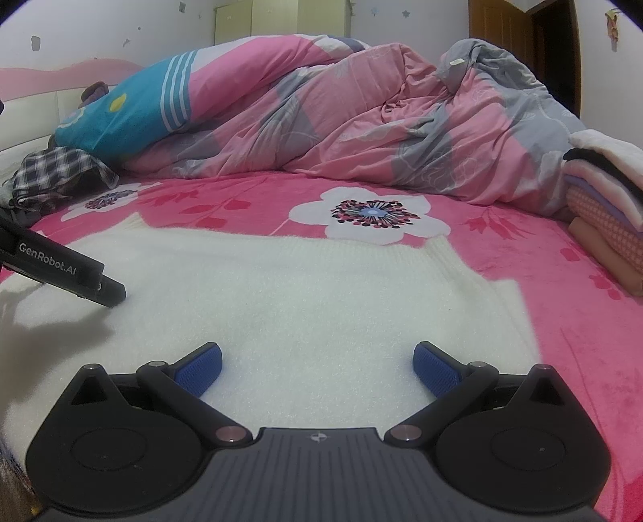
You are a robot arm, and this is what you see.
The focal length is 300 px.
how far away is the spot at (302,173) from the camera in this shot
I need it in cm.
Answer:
Approx. 61.6 cm
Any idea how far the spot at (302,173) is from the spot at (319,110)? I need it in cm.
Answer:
Approx. 15.0 cm
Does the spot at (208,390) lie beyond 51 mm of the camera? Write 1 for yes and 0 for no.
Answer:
1
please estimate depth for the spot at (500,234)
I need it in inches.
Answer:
Approx. 15.0 in
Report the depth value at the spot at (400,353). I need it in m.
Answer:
Approx. 0.131 m
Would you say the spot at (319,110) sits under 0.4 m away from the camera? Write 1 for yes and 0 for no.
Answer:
0
